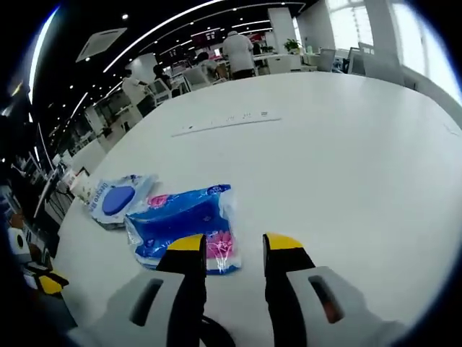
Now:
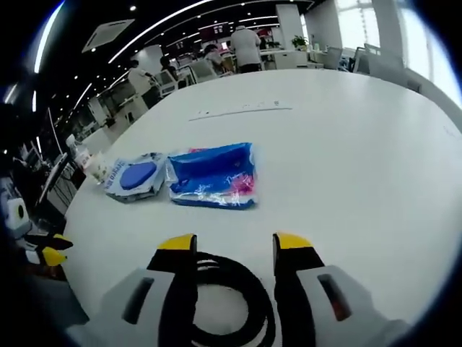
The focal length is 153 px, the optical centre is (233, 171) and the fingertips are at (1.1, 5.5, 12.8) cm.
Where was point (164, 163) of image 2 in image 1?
[141, 189]
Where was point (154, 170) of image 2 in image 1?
[132, 196]
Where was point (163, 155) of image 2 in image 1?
[141, 179]
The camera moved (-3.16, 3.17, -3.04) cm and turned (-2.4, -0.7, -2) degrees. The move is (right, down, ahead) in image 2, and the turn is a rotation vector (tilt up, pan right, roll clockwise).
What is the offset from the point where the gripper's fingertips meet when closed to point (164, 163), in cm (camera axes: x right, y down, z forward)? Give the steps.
Match in image 1: (141, 189)
Lens distortion: too large to triangulate
Depth ≈ 26.7 cm
Right of the camera ≈ -13.0 cm
Down from the camera ≈ -1.4 cm
From the fingertips = (right, down, depth) − fingertips = (-13.0, -1.4, 26.7) − (1.1, 5.5, 12.8) = (-14.1, -6.9, 13.9) cm
Is that point where the fingertips would close? no
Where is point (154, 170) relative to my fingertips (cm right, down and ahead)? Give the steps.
Match in image 1: (132, 196)
Lens distortion: too large to triangulate
Depth ≈ 27.3 cm
Right of the camera ≈ -15.6 cm
Down from the camera ≈ -0.1 cm
From the fingertips = (right, down, depth) − fingertips = (-15.6, -0.1, 27.3) − (1.1, 5.5, 12.8) = (-16.7, -5.6, 14.5) cm
Is that point where the fingertips would close? no
